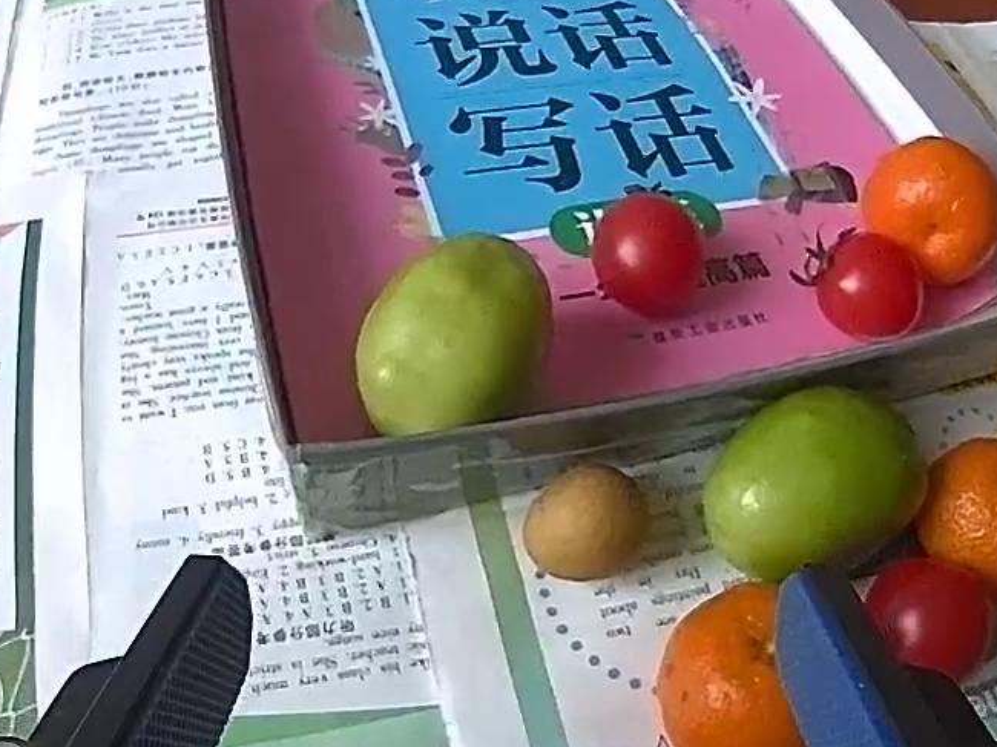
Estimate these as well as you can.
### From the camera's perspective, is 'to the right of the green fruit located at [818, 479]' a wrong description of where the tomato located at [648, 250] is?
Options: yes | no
yes

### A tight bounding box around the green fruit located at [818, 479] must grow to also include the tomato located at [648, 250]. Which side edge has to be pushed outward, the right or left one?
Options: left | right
left

